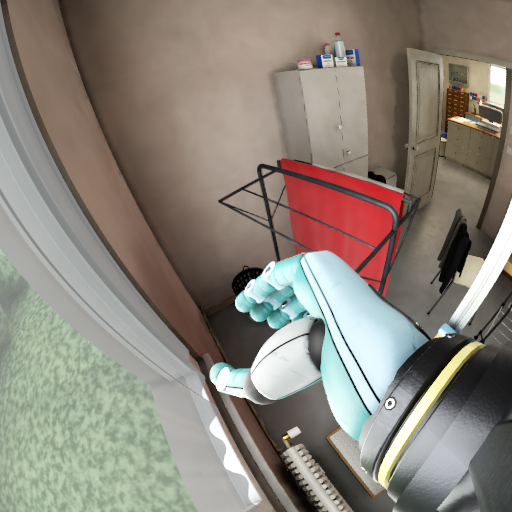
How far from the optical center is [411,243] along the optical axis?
241.9 centimetres

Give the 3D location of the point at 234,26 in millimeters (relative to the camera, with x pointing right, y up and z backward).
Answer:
(-135, 1444, -1073)

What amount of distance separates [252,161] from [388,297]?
1669 millimetres

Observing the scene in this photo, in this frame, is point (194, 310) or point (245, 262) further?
point (245, 262)

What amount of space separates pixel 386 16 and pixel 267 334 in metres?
3.300

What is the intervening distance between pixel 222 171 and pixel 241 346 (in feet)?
4.661

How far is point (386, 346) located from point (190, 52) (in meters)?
1.658

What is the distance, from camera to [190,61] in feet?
3.664

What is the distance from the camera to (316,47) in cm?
135.8

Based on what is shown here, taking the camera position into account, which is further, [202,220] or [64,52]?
[202,220]

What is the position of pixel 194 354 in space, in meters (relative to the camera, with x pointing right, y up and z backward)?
(-0.271, -0.435, -1.008)

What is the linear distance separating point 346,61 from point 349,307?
6.094 feet

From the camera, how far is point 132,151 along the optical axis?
1.274 m

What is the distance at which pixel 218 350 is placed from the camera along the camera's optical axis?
190.5cm

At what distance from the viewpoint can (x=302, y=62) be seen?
1.158 meters

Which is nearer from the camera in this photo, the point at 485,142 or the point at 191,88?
the point at 191,88

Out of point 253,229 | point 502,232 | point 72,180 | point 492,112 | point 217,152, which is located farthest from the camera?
point 492,112

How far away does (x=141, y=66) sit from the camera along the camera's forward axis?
3.306 feet

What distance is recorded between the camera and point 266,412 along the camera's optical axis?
1556 millimetres

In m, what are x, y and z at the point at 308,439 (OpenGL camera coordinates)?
(0.360, -1.259, -1.342)

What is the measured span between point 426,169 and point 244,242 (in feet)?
7.971

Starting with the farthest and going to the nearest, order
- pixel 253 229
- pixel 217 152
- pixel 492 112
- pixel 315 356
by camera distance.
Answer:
pixel 492 112 > pixel 253 229 > pixel 217 152 > pixel 315 356

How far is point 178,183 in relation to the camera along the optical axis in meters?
1.535
